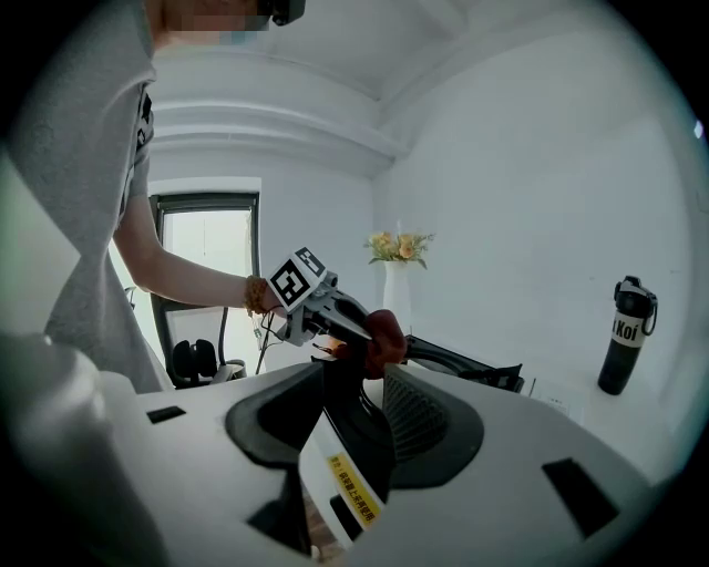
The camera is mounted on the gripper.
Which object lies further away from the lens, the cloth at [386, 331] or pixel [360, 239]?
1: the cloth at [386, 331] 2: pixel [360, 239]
2

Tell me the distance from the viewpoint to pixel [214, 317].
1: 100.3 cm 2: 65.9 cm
1

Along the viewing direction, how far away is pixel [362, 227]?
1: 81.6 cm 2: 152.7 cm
2

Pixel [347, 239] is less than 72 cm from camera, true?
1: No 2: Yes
1

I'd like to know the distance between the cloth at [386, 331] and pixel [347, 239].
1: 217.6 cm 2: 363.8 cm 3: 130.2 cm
3

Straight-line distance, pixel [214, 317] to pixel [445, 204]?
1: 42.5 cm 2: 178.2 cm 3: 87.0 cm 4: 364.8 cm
2

